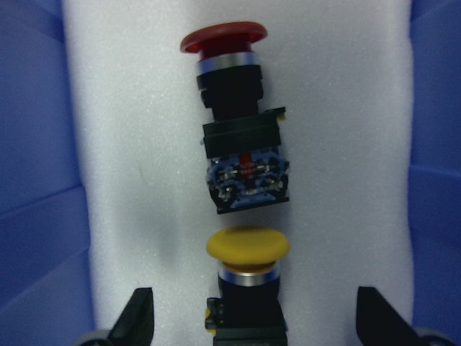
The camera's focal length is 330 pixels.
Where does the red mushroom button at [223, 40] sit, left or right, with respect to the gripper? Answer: left
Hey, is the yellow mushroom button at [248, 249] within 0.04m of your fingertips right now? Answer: Yep.
